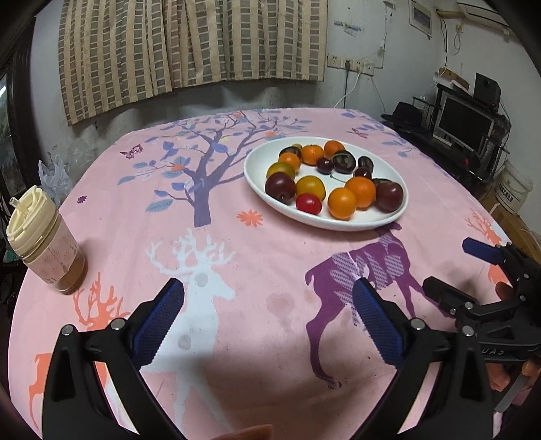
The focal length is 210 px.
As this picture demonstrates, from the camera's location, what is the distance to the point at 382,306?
78 mm

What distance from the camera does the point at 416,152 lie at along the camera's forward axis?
16.79 inches

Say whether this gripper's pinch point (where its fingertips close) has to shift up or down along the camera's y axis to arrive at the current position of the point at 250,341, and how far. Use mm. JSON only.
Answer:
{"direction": "down", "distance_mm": 64}

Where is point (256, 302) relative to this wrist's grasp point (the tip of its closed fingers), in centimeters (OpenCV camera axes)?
(-1.0, 3.8, 5.1)

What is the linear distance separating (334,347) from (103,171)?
1.748 ft

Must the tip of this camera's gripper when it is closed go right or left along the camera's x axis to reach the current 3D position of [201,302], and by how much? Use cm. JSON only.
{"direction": "left", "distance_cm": 6.2}

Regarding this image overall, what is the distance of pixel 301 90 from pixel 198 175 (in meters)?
0.977

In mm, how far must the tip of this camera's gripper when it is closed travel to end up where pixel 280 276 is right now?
74

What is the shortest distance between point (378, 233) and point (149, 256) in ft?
0.933

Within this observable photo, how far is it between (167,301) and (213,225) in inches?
6.53

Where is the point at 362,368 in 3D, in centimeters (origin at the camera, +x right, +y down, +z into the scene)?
(7.9, 12.2, 12.9)

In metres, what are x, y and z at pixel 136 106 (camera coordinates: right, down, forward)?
(-0.699, -0.620, 0.817)

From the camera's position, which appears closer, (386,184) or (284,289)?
(284,289)

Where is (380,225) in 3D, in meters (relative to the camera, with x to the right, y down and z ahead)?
(0.126, 0.003, 0.209)

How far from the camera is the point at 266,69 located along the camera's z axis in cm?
83.2

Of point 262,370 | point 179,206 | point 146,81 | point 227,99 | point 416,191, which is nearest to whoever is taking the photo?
point 262,370

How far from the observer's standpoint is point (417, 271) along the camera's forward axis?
19.7 centimetres

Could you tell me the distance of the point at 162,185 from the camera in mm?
316

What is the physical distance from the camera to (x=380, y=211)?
0.863 feet

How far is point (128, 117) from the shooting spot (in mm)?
841

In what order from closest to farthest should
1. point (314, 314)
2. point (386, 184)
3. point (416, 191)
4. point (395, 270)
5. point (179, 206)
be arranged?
1. point (314, 314)
2. point (395, 270)
3. point (386, 184)
4. point (179, 206)
5. point (416, 191)

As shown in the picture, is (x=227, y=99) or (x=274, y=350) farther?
(x=227, y=99)

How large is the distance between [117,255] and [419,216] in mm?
431

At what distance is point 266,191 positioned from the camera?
252mm

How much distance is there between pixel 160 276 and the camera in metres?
0.196

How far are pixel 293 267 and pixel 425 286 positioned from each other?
0.130m

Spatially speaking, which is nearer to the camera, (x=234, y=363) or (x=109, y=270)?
(x=234, y=363)
